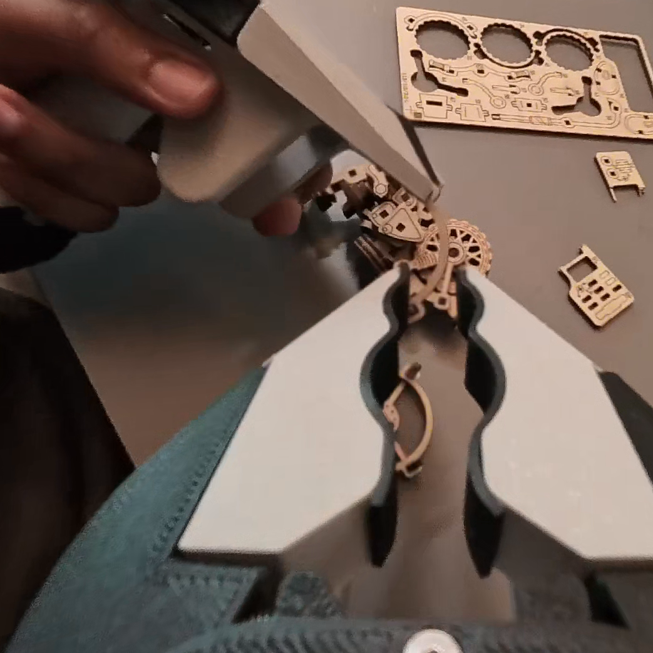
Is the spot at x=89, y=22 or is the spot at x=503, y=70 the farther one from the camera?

The spot at x=503, y=70.

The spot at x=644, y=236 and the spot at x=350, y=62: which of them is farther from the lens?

The spot at x=350, y=62.

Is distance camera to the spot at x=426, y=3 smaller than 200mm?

Nope.

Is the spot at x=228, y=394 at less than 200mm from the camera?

Yep.

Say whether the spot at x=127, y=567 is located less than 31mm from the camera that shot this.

Nope.

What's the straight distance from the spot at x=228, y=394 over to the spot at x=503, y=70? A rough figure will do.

279mm.

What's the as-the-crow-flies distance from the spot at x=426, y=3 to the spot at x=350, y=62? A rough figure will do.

78mm.

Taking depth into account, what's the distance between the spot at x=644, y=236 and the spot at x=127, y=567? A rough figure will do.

268mm.

